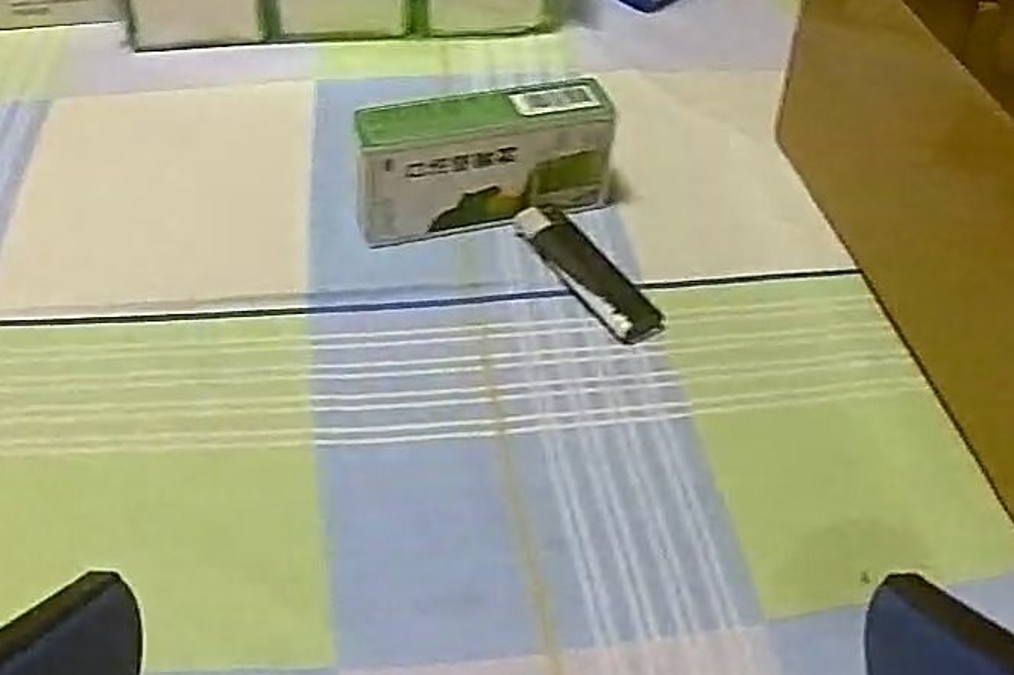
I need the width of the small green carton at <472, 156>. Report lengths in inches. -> 2.4 inches
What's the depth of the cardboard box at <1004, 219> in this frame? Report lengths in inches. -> 15.7 inches
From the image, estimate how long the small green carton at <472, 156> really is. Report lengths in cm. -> 11.7 centimeters
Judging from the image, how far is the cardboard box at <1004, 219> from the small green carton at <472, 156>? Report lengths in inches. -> 9.0 inches
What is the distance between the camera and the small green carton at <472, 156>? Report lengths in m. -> 0.498 meters
